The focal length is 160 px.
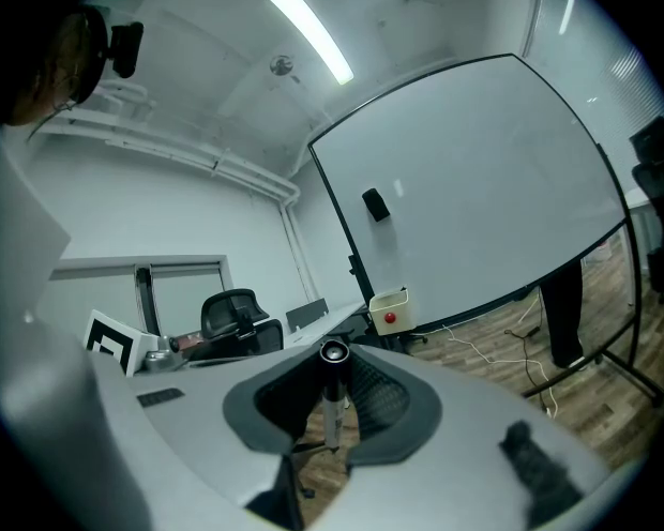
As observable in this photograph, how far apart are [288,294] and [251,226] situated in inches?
41.58

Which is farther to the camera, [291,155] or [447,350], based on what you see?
[291,155]

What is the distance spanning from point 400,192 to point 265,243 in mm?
1995

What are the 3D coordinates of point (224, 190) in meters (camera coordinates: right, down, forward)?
(-1.431, -1.001, 1.810)

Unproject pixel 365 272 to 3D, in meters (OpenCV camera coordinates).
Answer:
(0.119, 0.025, 0.562)

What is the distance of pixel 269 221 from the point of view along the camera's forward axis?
2357 millimetres

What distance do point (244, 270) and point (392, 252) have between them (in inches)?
66.45

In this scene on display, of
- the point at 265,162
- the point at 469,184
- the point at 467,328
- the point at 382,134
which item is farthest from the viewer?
the point at 265,162

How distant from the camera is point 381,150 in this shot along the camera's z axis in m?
0.504

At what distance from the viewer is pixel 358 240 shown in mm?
570

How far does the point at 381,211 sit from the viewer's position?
1.618 ft

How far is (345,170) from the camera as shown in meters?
0.578

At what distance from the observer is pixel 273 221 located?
95.86 inches

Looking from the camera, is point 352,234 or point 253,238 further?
point 253,238

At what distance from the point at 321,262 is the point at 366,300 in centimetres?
203.6

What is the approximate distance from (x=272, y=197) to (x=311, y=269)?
1.385 metres

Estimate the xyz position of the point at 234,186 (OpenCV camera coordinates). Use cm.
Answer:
(-139.6, -111.9, 197.1)

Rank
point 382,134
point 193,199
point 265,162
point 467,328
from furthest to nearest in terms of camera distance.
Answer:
1. point 265,162
2. point 467,328
3. point 193,199
4. point 382,134

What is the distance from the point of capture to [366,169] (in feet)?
1.763

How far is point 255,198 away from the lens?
2262 mm

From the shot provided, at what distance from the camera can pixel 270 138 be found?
217.3 centimetres

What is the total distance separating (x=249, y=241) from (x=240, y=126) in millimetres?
1757

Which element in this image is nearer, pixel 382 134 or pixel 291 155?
pixel 382 134
